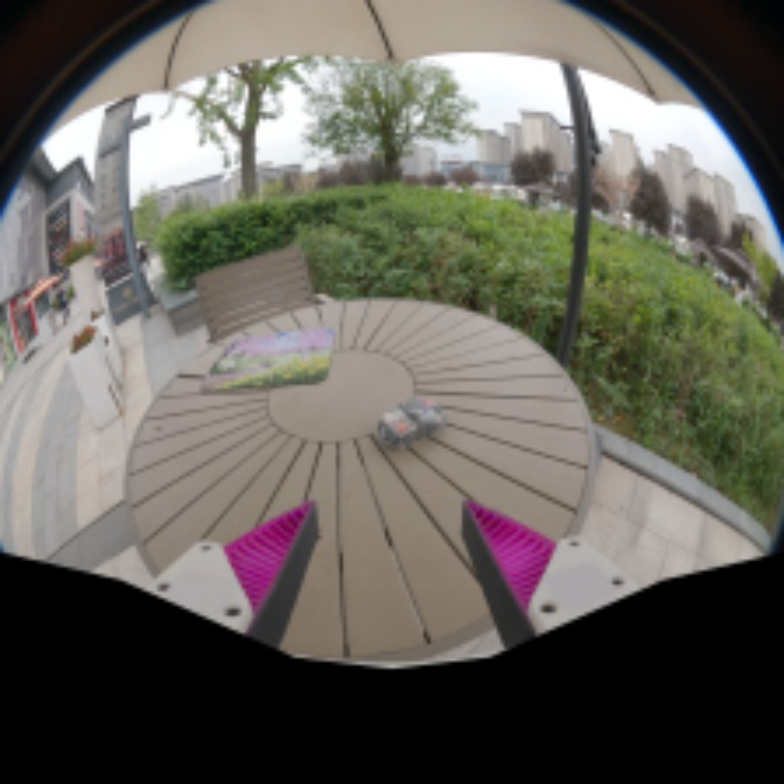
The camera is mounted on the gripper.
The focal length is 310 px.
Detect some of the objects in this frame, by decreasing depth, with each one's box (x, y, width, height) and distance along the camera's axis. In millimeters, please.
- brown slatted bench: [196, 245, 133, 98]; 1120 mm
- colorful landscape picture: [203, 329, 133, 63]; 598 mm

